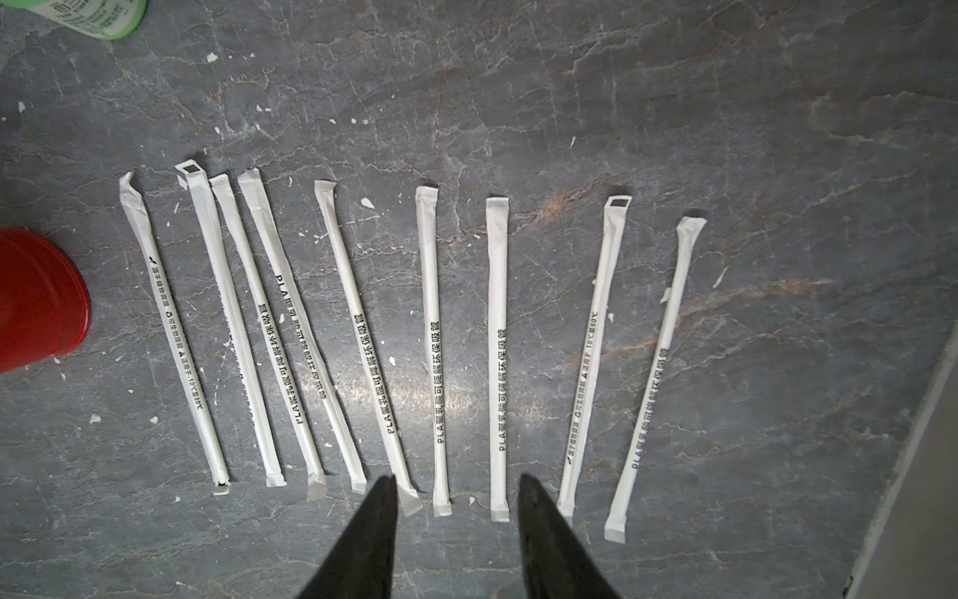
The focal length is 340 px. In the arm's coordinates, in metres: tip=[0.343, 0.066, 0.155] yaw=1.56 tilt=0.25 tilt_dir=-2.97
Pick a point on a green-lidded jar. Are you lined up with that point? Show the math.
Green-lidded jar: at (101, 21)
Where the gripper would land: (474, 329)
Gap right in the image ≈ -0.212 m
Gap up in the image ≈ 0.173 m
Image right, in the arm's axes = (cos(yaw), sin(yaw)) = (cos(1.56), sin(1.56)) = (0.011, 1.000)
Image up, in the arm's axes = (-sin(yaw), cos(yaw)) = (-1.000, 0.011)
Move = gap right × image right + gap up × image up = -0.212 × (0.011, 1.000) + 0.173 × (-1.000, 0.011) = (-0.175, -0.210) m
Goal = tip + move = (0.343, 0.066) + (-0.175, -0.210) = (0.168, -0.144) m
Length of the move = √((-0.175)² + (-0.210)²) = 0.273 m
Lined up (within 0.02 m)? 0.273 ≥ 0.02, so no
